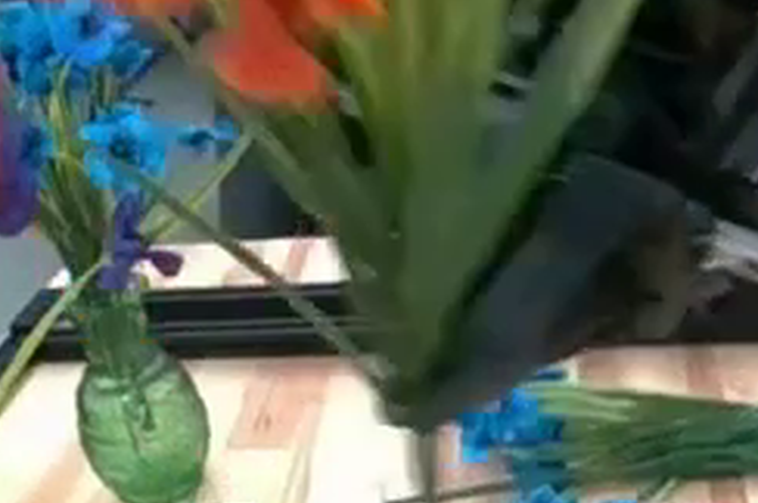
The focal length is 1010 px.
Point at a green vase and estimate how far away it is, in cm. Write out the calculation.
Pixel: (141, 411)
Opposite edges: (80, 402), (198, 396)
Size in pixels = sqrt((198 - 80)^2 + (402 - 396)^2) = 118 px
True size ≈ 6.6 cm
Depth = focal length * true size / size in pixels = 1010 * 6.6 / 118 = 56.5 cm
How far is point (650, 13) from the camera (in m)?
0.237
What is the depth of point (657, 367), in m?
0.650
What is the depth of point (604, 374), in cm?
65.5
